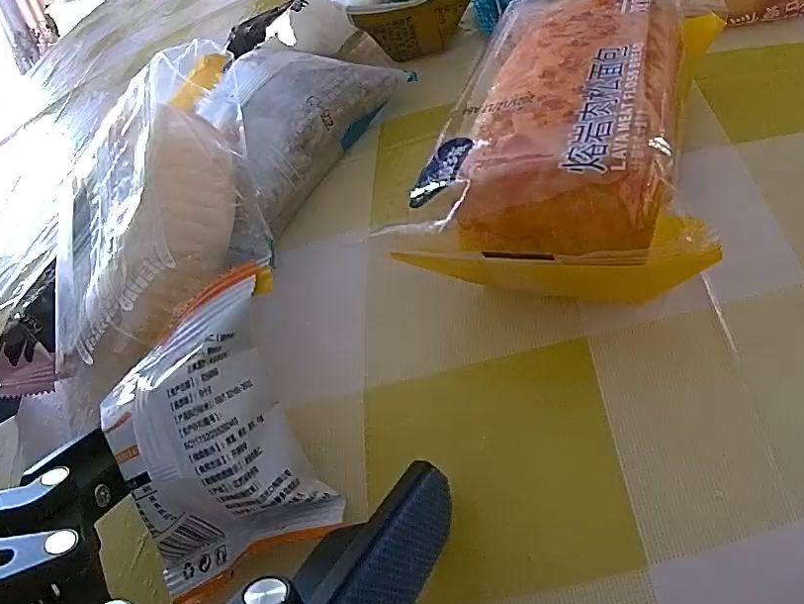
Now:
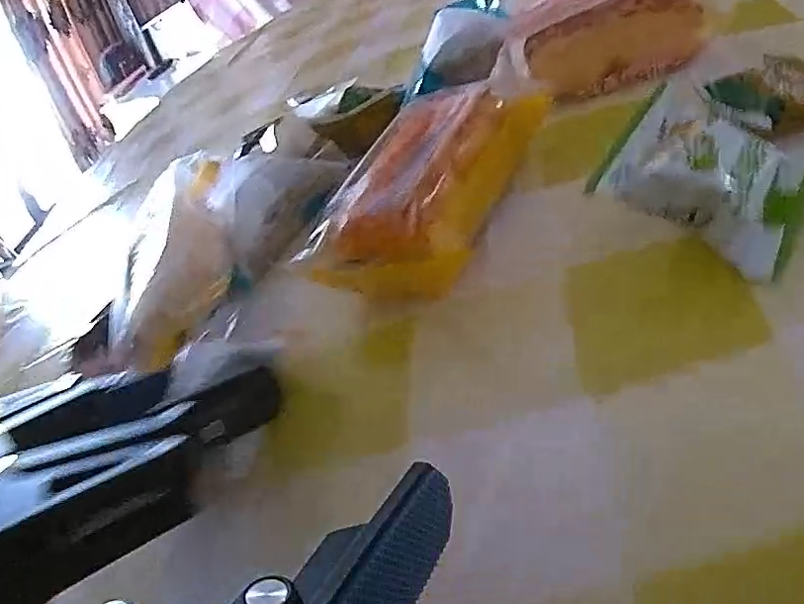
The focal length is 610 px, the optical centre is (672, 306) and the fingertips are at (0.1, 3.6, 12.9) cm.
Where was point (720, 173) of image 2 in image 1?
out of view
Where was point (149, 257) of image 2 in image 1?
[114, 201]
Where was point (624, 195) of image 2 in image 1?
out of view
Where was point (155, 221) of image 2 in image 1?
[122, 142]
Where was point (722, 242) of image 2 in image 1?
out of view
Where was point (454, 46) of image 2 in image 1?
out of view
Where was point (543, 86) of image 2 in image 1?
[712, 5]
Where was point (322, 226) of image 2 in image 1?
[452, 177]
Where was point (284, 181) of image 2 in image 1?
[317, 92]
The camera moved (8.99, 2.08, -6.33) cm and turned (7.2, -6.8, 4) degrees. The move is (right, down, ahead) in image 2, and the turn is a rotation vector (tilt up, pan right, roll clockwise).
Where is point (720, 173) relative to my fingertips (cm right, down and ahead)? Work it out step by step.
Match in image 1: out of view, so can't triangulate
Estimated depth ~ 18.6 cm
Right of the camera = (x - centre x) * depth / focal length = (720 - 672) * 18.6 / 610 = 1.5 cm
Down from the camera = (y - centre y) * depth / focal length = (173 - 306) * 18.6 / 610 = -4.1 cm
From the fingertips = (right, down, depth) - fingertips = (1.5, -4.1, 18.6) - (0.1, 3.6, 12.9) = (1.4, -7.7, 5.7) cm
If I closed now, would that point be between the fingertips? no
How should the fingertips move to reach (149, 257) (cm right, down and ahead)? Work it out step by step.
Match in image 1: (114, 201)
Lens distortion: too large to triangulate
Estimated depth ~ 18.4 cm
Right of the camera ~ -21.9 cm
Down from the camera ~ -2.0 cm
From the fingertips = (right, down, depth) - fingertips = (-21.9, -2.0, 18.4) - (0.1, 3.6, 12.9) = (-22.0, -5.6, 5.5) cm
If I closed now, would that point be between the fingertips? no
